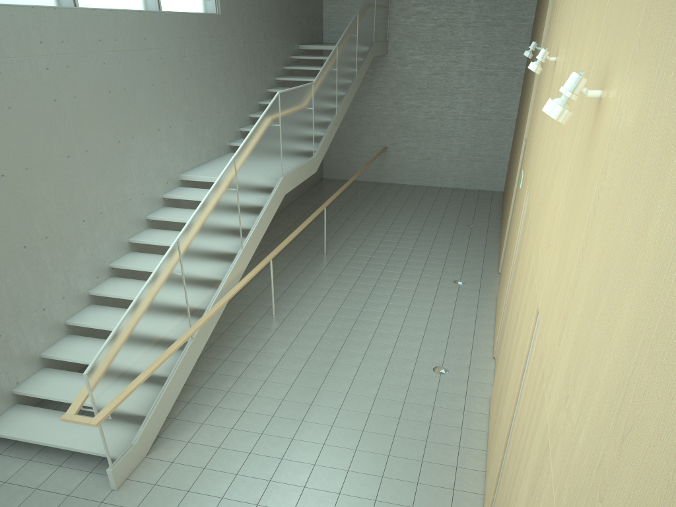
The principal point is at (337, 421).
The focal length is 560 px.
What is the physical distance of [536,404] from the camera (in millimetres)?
2939

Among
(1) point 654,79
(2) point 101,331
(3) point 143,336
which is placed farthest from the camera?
(2) point 101,331

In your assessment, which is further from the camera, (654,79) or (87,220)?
(87,220)

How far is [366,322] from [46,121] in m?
4.27

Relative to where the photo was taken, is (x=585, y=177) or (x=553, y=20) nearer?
(x=585, y=177)

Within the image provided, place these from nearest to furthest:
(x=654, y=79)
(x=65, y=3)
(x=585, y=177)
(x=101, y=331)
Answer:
(x=654, y=79)
(x=585, y=177)
(x=65, y=3)
(x=101, y=331)

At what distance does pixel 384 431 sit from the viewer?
570cm

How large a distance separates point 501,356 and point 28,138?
5016mm

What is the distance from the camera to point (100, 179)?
21.0ft

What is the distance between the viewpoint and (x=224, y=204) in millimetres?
6123

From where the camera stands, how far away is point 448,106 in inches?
524

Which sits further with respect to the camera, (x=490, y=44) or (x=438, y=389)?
(x=490, y=44)

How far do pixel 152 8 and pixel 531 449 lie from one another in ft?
24.4

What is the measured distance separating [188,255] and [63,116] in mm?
1979

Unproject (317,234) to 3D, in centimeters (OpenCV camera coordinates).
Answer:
(-39, -365, 1096)

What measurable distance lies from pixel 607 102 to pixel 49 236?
545 centimetres

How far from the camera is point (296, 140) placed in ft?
26.3

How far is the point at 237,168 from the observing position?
6315 millimetres

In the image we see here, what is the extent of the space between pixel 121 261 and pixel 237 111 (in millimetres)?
4325

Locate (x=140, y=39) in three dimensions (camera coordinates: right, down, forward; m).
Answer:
(-2.36, -4.57, 6.72)

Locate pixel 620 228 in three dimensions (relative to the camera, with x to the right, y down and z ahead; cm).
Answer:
(82, -56, 163)

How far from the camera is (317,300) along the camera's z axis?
8379mm

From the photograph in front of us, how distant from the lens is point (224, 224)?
6.21 metres
